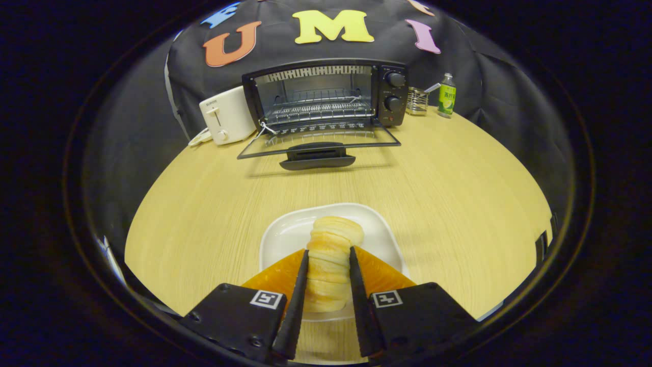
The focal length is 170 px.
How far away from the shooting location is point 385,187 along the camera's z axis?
8.90 inches

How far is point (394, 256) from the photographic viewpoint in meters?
0.152

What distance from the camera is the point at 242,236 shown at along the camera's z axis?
187 mm

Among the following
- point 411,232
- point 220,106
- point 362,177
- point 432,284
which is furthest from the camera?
point 220,106

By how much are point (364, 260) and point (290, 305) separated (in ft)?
0.232

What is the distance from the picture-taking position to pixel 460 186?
0.676ft

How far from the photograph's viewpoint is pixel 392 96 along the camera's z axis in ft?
0.891

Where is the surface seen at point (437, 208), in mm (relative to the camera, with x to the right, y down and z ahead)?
(143, 28, 187)

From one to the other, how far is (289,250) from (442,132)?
1.494 feet

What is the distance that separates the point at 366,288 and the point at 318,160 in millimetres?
196

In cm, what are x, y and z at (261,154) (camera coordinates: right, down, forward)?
(-10.5, -6.3, 23.3)

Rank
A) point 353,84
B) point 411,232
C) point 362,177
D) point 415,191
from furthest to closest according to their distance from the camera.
point 353,84, point 362,177, point 415,191, point 411,232

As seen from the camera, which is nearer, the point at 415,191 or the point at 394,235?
the point at 394,235

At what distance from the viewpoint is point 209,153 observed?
364 millimetres

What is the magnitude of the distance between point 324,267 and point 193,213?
0.257 metres

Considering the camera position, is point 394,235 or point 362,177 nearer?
point 394,235

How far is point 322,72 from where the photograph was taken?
11.81 inches

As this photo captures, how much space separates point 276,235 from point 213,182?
200 millimetres

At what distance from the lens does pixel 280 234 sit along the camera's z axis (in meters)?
0.191

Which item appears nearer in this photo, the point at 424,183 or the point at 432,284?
the point at 432,284

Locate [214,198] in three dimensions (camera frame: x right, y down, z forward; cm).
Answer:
(-20.1, 1.5, 24.0)

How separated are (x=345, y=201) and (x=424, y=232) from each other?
11.1 centimetres

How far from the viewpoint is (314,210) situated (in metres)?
0.206
